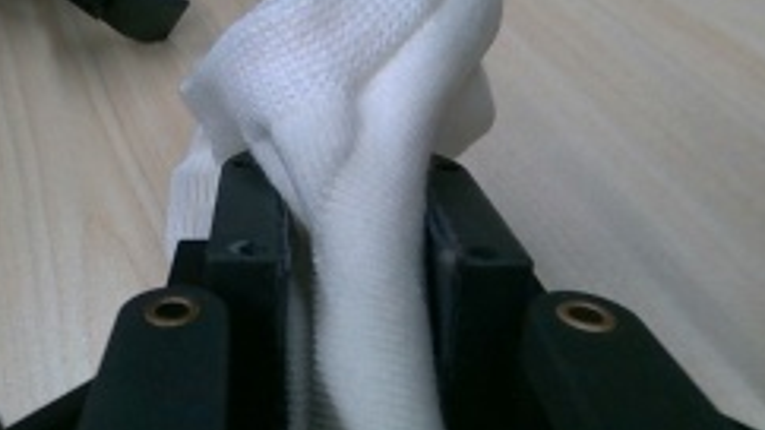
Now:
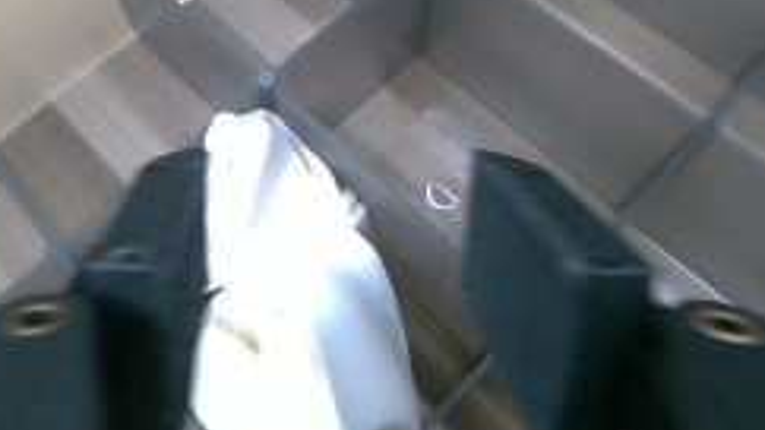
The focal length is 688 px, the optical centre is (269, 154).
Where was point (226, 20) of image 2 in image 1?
out of view
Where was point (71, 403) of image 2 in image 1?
on the gripper
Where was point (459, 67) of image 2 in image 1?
out of view
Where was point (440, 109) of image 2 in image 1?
out of view
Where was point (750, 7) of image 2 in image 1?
out of view
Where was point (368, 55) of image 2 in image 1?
out of view
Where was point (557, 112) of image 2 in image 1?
out of view
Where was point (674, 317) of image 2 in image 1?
on the gripper
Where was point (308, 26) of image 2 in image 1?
out of view
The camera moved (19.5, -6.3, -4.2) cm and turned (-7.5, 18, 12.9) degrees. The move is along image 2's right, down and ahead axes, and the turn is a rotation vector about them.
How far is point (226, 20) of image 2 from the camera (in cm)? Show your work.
Match in image 1: out of view, so can't triangulate
Depth by eye ~ 22.5 cm
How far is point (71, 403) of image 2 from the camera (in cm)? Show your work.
Match in image 1: it moves with the camera, so can't triangulate
Depth by eye ~ 5.6 cm
